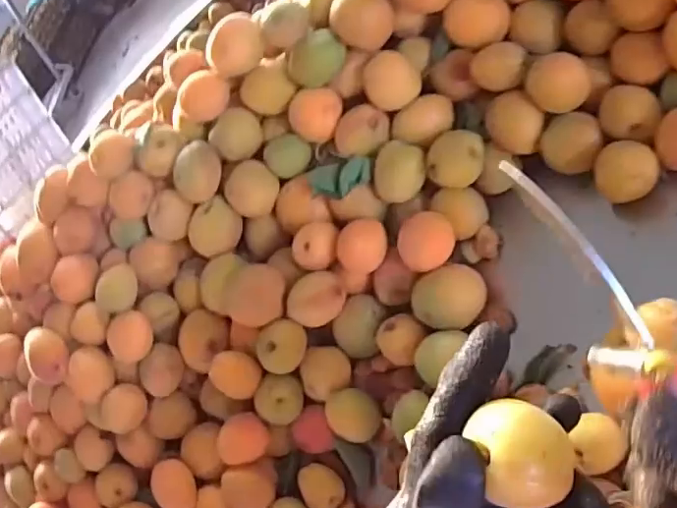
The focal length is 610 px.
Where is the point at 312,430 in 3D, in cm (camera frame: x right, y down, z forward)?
(-2.6, 14.0, 48.4)

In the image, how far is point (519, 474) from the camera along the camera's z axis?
212 mm

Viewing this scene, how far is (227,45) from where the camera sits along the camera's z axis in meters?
0.477

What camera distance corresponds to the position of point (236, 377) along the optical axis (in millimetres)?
488

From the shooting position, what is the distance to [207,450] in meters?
0.495

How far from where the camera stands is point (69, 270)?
20.66 inches

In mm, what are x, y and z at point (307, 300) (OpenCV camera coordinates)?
(-25, 36, 487)

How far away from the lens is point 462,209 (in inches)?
18.49

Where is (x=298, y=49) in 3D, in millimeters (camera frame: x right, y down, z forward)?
(-45, -170, 496)

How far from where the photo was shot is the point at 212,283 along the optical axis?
20.49 inches

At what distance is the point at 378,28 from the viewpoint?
1.569 feet

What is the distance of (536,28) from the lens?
0.443 meters
